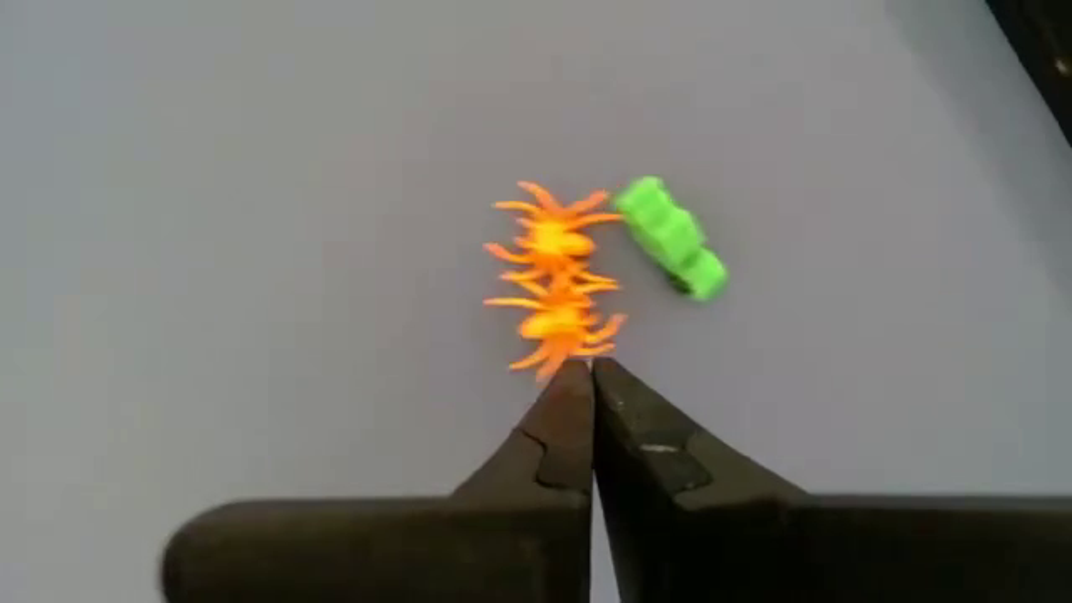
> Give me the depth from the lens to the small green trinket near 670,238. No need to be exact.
Around 14 cm.
